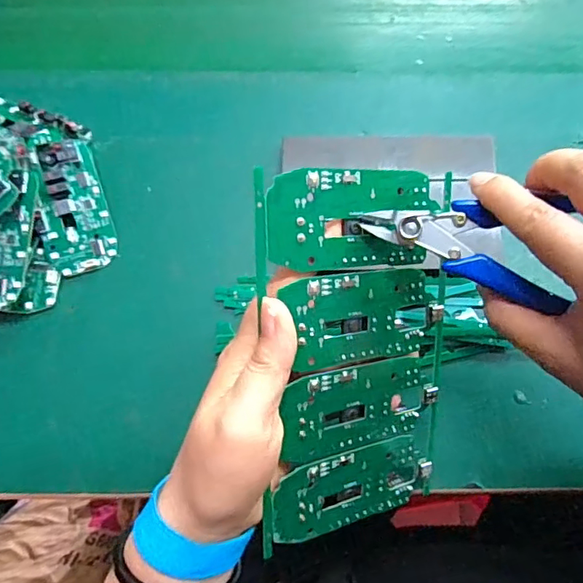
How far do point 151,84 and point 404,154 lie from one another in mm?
196

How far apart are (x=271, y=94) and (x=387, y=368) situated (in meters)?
0.229

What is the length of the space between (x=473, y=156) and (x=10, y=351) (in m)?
0.336

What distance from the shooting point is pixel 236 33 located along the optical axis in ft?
1.358

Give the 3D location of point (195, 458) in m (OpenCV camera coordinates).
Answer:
(-0.040, 0.071, 0.219)

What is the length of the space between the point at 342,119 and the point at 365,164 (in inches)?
1.70

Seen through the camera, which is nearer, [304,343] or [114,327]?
[304,343]

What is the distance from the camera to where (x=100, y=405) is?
0.338 m

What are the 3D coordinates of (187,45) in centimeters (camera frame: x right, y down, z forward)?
(-7.7, -18.8, 41.4)

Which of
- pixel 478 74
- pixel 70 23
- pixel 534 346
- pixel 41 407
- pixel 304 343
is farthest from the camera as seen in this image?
pixel 70 23

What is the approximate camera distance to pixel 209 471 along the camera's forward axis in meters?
0.212

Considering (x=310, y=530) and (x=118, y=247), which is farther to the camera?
(x=118, y=247)

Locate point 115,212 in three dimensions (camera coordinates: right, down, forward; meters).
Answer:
(-0.118, -0.053, 0.370)

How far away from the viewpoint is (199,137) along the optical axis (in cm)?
38.0

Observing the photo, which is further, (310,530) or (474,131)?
(474,131)

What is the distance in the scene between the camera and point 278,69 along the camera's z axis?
393 millimetres

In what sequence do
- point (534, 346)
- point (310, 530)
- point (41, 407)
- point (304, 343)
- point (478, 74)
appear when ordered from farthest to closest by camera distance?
point (478, 74) > point (41, 407) > point (310, 530) > point (304, 343) > point (534, 346)

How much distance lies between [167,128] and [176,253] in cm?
9.5

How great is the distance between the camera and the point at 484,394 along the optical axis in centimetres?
31.5

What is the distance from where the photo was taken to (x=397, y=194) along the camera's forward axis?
24.8cm

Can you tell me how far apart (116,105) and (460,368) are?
0.307 m

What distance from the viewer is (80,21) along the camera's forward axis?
43.0 centimetres

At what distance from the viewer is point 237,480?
210 millimetres
